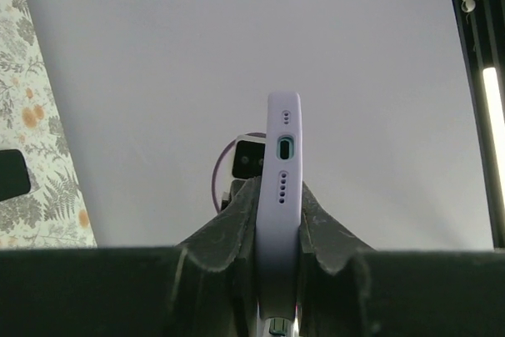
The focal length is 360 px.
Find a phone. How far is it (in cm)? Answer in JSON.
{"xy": [278, 218], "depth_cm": 9.5}
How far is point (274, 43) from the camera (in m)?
0.829
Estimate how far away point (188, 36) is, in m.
0.811
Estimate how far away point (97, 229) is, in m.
0.820
